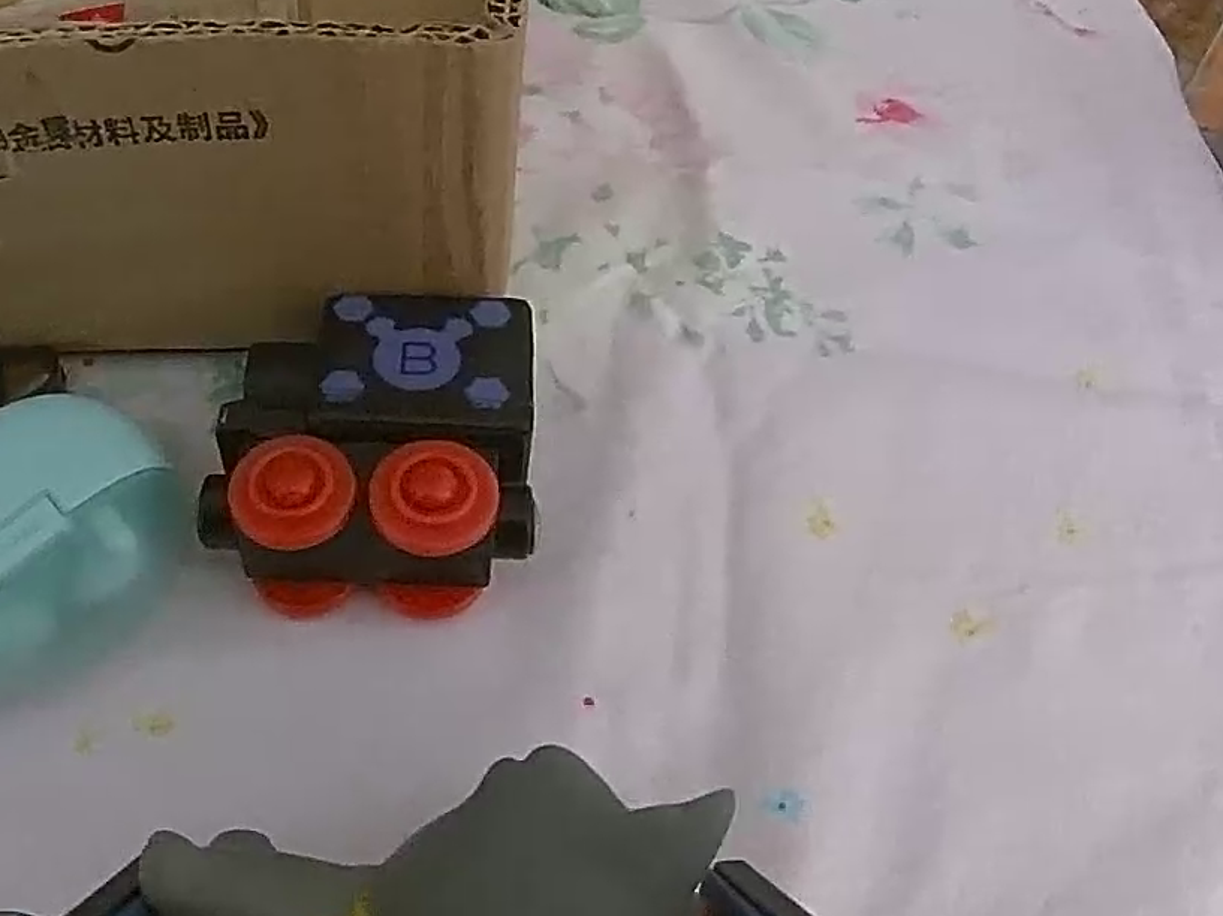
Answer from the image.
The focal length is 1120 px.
> Relative to the photo, should the pink floral cloth located at (951,517) be pushed down or up so it arrives at the cardboard box located at (169,178)?
up
> Which is it in the photo: is the cardboard box located at (169,178) to the left or to the right of the pink floral cloth located at (951,517)?
left
> Is the black toy train block located at (377,449) too wide for gripper fingers that max out at 2 cm?
yep
> in the frame, does the pink floral cloth located at (951,517) sit left or right of the black toy train block located at (377,449)?
right
> quick one: in the image, would the black toy train block located at (377,449) go down or up to get to the cardboard box located at (169,178)?
up
